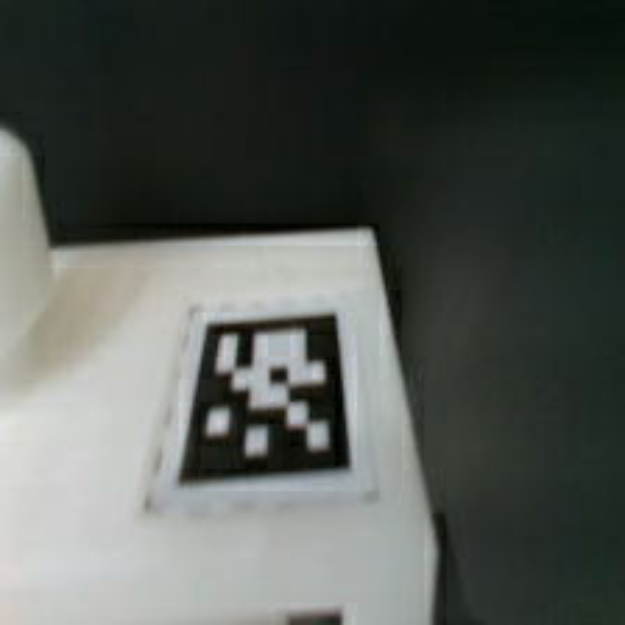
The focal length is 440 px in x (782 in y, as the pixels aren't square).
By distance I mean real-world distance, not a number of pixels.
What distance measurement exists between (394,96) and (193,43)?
0.035m

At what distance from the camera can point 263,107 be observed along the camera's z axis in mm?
78

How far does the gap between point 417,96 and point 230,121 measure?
0.033m

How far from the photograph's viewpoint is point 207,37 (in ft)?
0.244

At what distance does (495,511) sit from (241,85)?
8.2 centimetres

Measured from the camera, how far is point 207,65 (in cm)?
7.6

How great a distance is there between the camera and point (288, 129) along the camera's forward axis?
0.079 m

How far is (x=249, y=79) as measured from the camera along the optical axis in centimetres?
7.7

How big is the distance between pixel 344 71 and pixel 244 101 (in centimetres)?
1.8

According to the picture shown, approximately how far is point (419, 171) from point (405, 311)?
1.7 cm

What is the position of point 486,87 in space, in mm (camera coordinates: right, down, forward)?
(30, -22, 79)

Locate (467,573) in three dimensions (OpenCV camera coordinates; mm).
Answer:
(39, 38, 114)

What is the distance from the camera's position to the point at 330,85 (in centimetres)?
7.7

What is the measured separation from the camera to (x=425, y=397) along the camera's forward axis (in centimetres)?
9.7

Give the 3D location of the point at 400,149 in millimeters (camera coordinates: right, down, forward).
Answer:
(15, -16, 81)

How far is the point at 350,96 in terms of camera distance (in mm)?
78

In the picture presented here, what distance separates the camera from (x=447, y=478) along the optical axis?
0.342 feet
